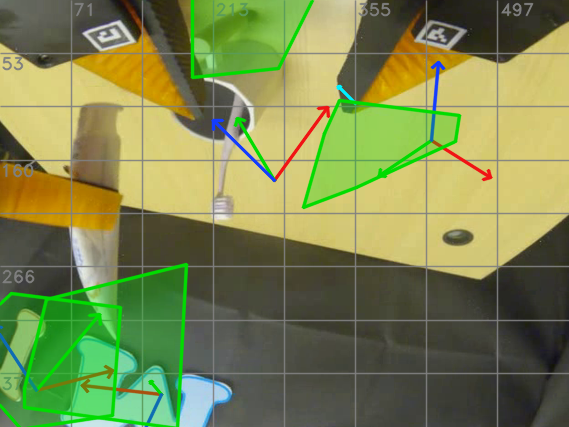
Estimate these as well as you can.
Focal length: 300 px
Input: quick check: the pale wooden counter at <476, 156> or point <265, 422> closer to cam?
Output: pale wooden counter at <476, 156>
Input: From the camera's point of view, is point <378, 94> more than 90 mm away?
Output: yes
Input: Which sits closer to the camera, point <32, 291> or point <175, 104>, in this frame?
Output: point <175, 104>
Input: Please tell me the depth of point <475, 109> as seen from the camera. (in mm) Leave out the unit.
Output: 243
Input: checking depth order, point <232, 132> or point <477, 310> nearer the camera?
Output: point <232, 132>
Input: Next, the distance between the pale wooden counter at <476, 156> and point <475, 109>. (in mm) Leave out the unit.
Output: 78
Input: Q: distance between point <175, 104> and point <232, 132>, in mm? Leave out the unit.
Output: 101
